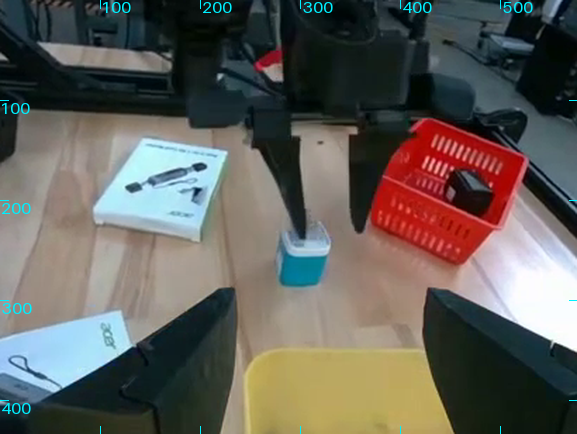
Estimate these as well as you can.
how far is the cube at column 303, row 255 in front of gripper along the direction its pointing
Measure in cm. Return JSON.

{"estimate_cm": 19.8}

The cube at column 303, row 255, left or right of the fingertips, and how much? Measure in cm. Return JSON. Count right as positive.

{"right_cm": -0.5}

